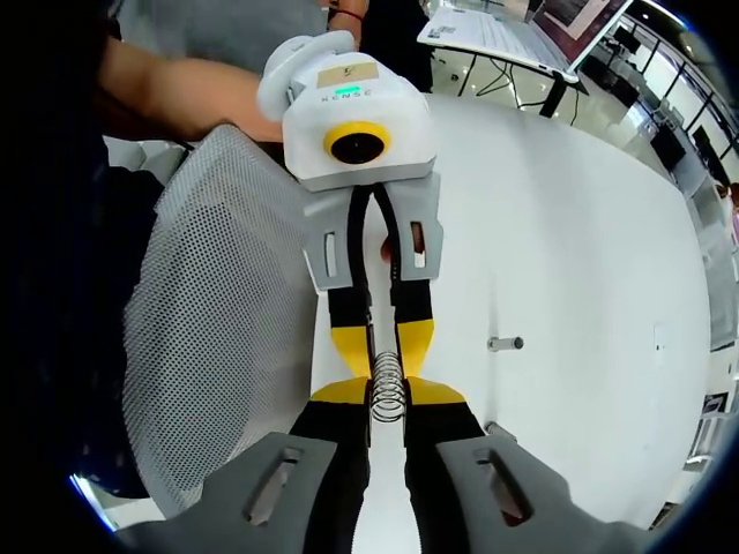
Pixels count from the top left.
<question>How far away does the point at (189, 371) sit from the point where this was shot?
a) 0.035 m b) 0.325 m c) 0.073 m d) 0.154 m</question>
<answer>d</answer>
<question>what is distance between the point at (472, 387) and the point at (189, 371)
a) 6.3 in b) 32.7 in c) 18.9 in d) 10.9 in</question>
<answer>d</answer>
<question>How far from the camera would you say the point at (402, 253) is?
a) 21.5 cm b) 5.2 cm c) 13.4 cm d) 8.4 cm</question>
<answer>c</answer>
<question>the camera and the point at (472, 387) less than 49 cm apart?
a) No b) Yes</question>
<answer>b</answer>
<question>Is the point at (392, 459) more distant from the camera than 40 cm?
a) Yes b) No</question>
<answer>b</answer>
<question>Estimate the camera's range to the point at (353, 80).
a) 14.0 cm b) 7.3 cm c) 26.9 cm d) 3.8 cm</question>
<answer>b</answer>
